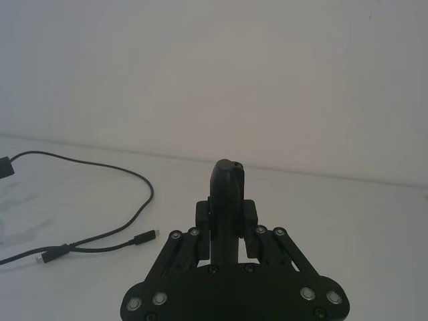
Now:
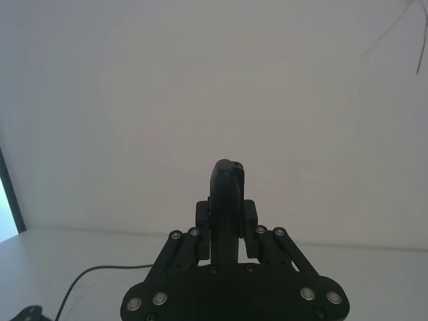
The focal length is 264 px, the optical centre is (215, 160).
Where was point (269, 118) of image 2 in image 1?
[228, 26]
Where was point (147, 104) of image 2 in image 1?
out of view
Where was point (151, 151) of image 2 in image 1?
[99, 51]
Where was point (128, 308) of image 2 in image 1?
on the gripper
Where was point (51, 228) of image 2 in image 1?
out of view
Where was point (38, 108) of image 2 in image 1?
out of view
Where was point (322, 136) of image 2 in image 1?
[280, 54]
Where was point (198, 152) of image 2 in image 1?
[151, 58]
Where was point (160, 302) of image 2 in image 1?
on the gripper
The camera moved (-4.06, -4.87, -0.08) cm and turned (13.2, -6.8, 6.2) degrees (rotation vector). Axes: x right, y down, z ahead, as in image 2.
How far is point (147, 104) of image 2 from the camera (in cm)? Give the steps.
In image 1: out of view, so can't triangulate
Estimated depth ≈ 54.3 cm
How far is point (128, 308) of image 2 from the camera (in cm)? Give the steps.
In image 1: it moves with the camera, so can't triangulate
Estimated depth ≈ 9.4 cm
